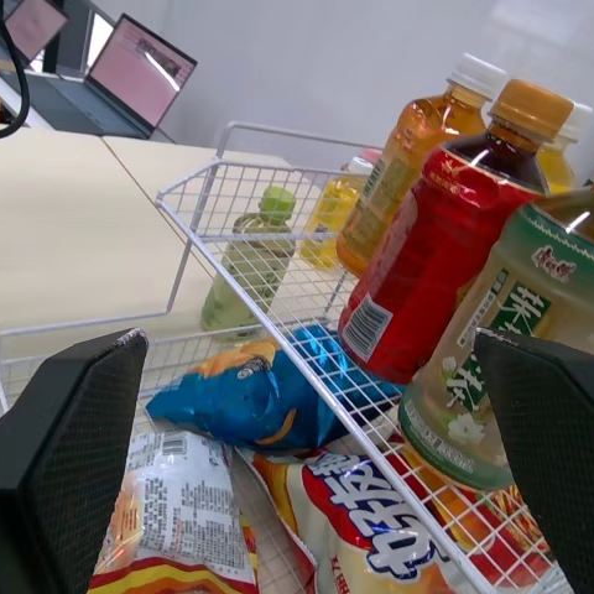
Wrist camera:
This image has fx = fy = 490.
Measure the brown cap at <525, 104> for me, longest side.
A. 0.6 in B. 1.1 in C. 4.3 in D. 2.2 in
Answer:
B
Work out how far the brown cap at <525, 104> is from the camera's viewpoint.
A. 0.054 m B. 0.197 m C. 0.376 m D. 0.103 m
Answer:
B
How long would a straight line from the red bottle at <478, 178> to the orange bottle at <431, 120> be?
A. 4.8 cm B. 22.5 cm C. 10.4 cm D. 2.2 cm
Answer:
C
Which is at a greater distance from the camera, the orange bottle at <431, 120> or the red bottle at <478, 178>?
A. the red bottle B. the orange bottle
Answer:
B
